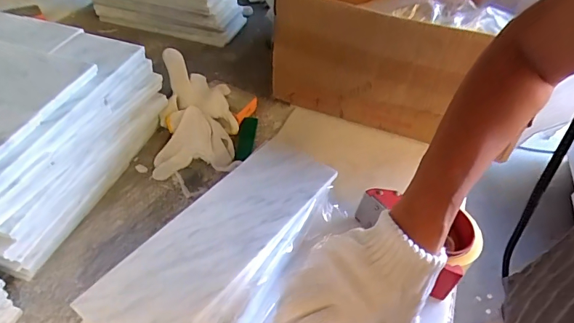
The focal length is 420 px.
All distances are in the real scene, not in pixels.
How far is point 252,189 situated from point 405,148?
0.972 feet

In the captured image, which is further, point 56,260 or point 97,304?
point 56,260

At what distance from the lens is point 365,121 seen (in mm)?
693

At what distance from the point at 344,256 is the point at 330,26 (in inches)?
13.63

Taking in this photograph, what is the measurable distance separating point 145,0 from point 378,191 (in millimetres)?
631

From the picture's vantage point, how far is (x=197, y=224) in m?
0.459

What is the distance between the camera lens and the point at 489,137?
352 millimetres

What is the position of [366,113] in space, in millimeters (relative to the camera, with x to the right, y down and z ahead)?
(130, -79, 677)

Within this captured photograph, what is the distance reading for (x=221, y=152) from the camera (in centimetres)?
63.0

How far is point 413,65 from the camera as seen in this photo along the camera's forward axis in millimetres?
566

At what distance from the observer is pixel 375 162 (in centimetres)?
65.2

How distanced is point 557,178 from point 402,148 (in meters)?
1.139

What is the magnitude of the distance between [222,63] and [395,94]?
35.0 cm

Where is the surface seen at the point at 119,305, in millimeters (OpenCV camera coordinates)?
(-157, 134, 390)

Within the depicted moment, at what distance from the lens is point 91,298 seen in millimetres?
392

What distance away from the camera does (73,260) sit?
0.522 meters

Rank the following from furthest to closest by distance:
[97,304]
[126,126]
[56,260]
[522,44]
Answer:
[126,126] > [56,260] > [97,304] > [522,44]

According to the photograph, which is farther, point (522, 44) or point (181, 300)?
point (181, 300)

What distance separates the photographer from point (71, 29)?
0.609 m

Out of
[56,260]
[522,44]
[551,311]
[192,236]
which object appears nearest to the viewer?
[551,311]

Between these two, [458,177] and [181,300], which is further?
[181,300]

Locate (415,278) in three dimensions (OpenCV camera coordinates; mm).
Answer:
(104, 95, 337)

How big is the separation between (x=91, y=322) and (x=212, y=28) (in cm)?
62.6
